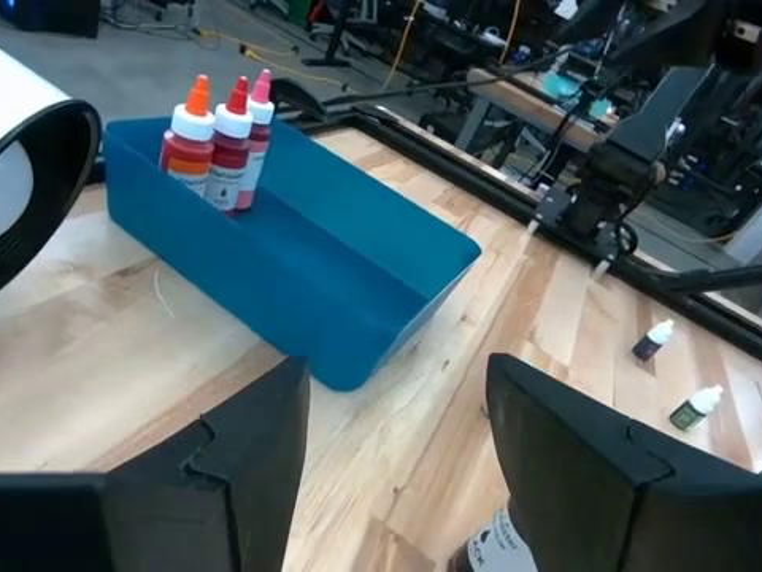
[INFO] sideways move to the bottle at column 184, row 161: left 5 inches
[INFO] Up or down in image to aim the fingers at the bottle at column 184, row 161: up
[INFO] tool tip to the blue plastic tray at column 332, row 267: 14 inches
[INFO] the bottle at column 184, row 161 forward distance from tips along the approach axis: 10 inches
